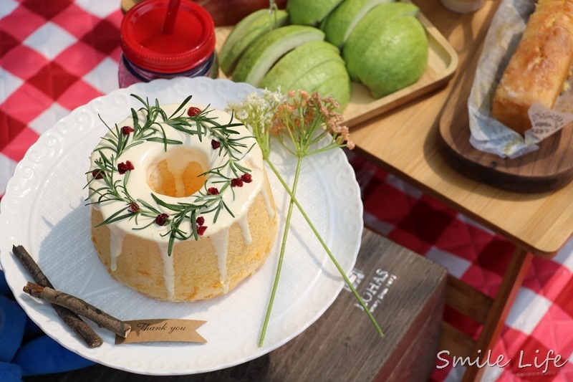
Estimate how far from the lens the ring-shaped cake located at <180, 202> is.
86.9 centimetres

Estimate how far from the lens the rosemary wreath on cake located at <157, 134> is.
91.7 centimetres

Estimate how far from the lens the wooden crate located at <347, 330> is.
104.6 centimetres

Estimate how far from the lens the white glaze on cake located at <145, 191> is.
88.2 centimetres

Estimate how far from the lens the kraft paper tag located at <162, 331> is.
88.4 centimetres

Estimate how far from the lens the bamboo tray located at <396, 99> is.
116.1 centimetres

